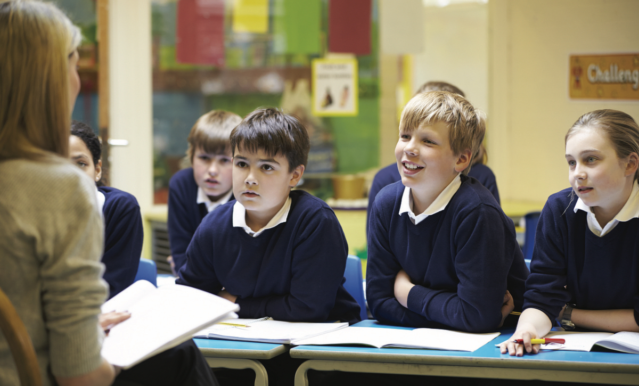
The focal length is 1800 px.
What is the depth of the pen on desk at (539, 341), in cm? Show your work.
Edge pixels: (513, 341), (565, 341)
Actual size across the view ≈ 9.9 cm
Apparent size = 565 − 513 = 52 px
Depth = focal length × actual size / apparent size = 1800 × 9.9 / 52 = 342.7 cm
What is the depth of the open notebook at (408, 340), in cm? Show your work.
Edge pixels: (292, 343), (499, 334)
Actual size across the view ≈ 40.3 cm
Apparent size = √((499 − 292)² + (343 − 334)²) = 207 px
Depth = focal length × actual size / apparent size = 1800 × 40.3 / 207 = 350.4 cm
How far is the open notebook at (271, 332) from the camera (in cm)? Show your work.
Edge pixels: (194, 335), (348, 323)
Actual size across the view ≈ 30.8 cm
Apparent size = √((348 − 194)² + (335 − 323)²) = 154 px
Depth = focal length × actual size / apparent size = 1800 × 30.8 / 154 = 360.0 cm
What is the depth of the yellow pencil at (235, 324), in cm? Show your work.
Edge pixels: (217, 323), (250, 326)
Actual size across the view ≈ 6.7 cm
Apparent size = √((250 − 217)² + (326 − 323)²) = 33 px
Depth = focal length × actual size / apparent size = 1800 × 6.7 / 33 = 365.5 cm
